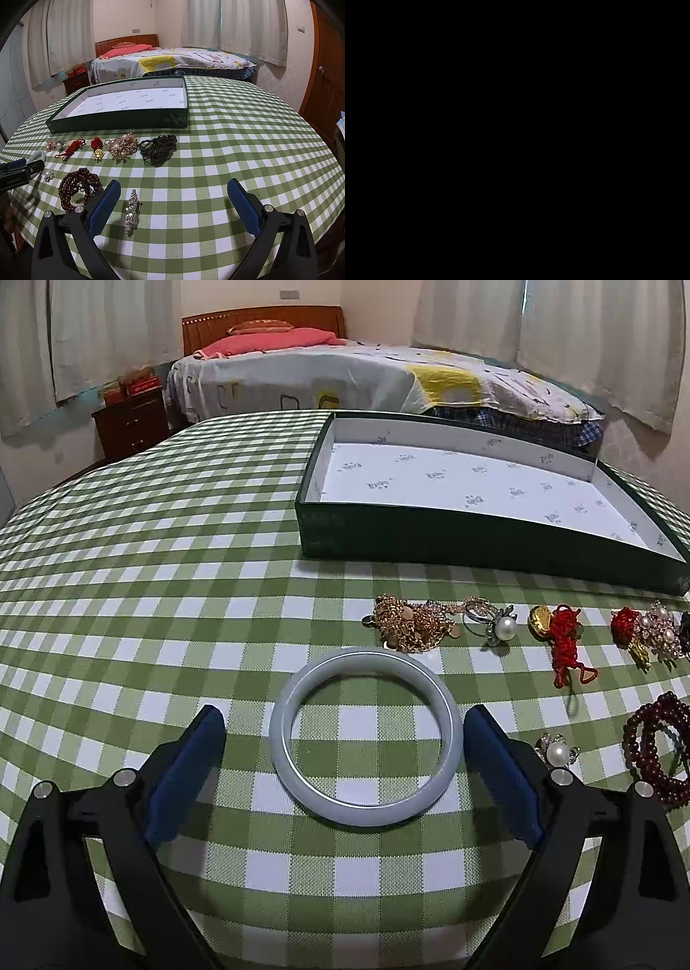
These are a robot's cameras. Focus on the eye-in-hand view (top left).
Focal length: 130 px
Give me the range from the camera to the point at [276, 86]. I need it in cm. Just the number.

113.0

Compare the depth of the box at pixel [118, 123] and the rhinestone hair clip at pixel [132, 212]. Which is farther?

box

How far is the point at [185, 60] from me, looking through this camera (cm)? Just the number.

69.0

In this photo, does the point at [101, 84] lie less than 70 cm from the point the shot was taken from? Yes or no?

yes

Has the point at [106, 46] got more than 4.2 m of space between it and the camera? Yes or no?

no

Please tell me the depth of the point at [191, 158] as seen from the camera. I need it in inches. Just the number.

6.5

